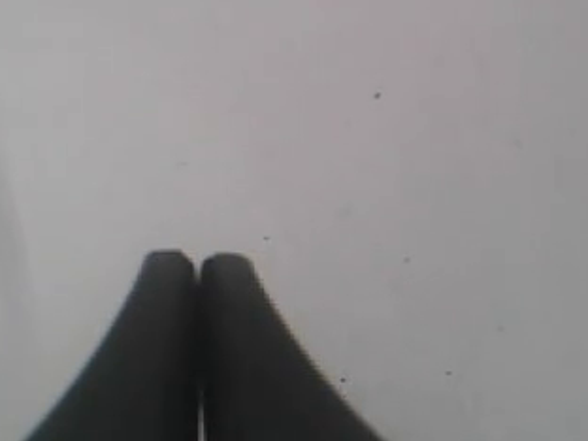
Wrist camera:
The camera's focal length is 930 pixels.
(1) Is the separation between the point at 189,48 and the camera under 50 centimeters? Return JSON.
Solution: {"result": true}
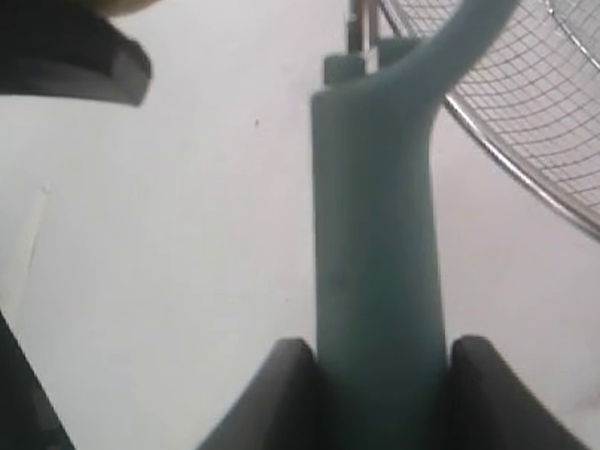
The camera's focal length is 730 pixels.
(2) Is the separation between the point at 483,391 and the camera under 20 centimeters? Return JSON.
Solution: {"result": true}
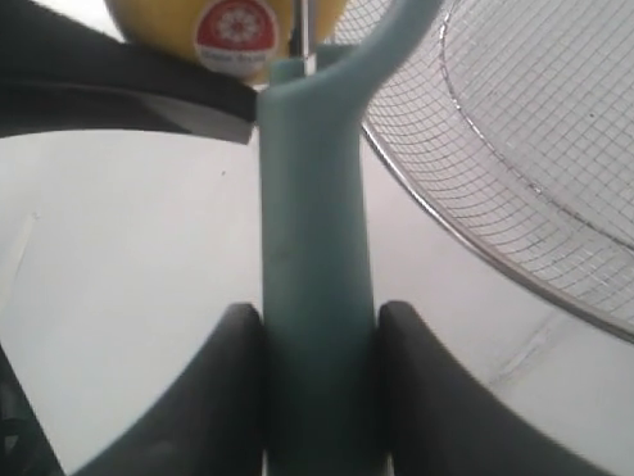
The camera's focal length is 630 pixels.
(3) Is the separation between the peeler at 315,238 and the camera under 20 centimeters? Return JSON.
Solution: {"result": true}
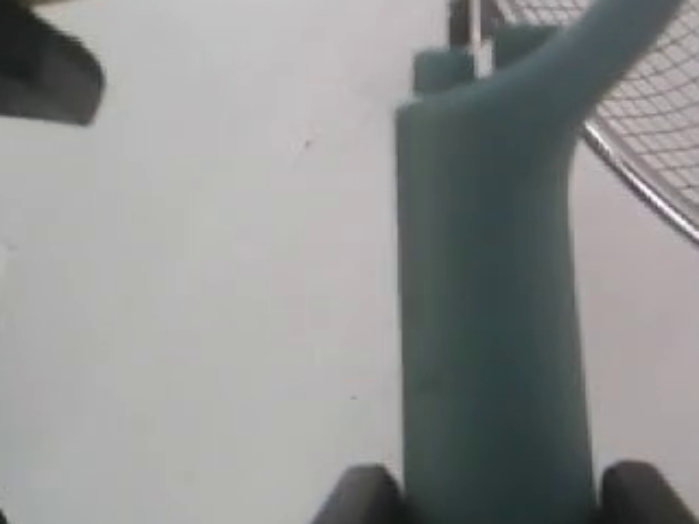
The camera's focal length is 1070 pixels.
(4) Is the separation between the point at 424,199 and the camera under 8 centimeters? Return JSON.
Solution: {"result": false}
